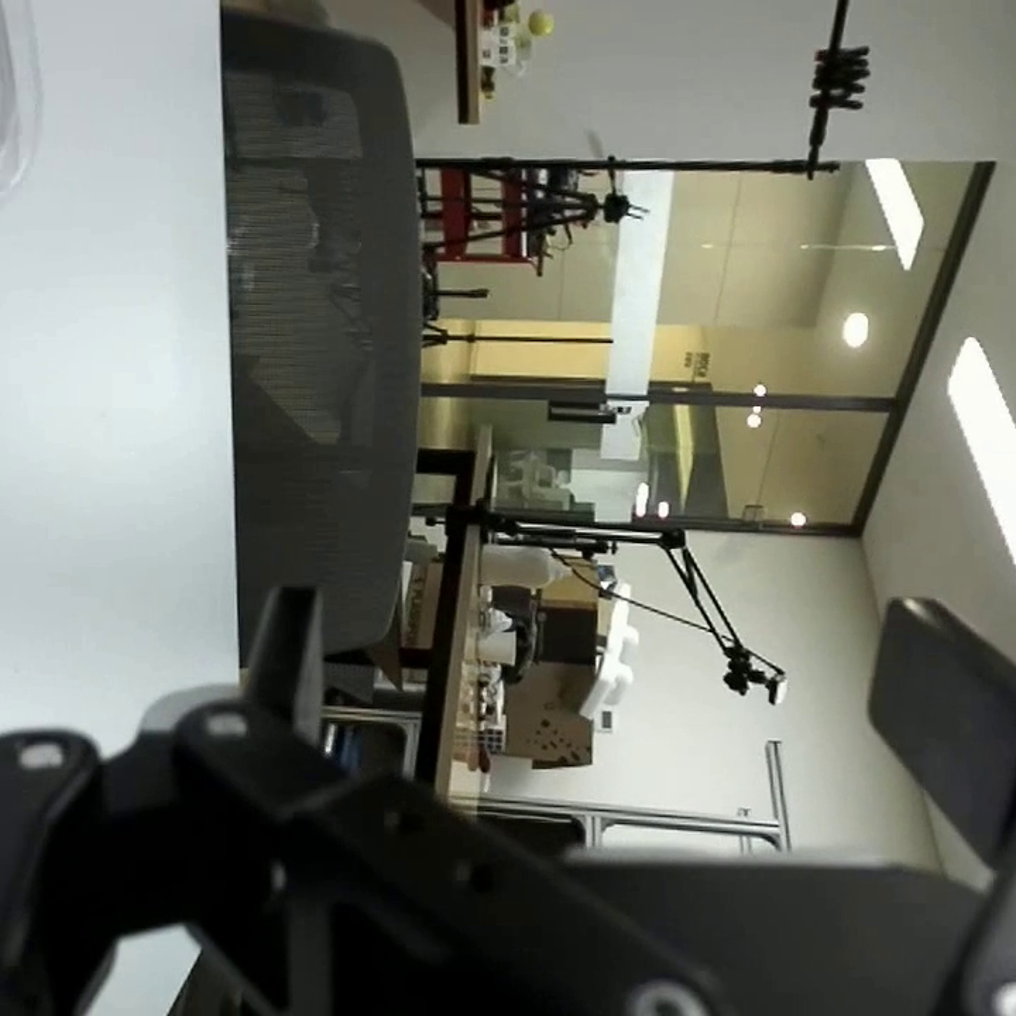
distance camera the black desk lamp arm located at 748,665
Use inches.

About 87.1 in.

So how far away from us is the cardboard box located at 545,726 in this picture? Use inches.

About 172.4 in.

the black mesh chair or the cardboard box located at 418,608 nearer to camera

The black mesh chair.

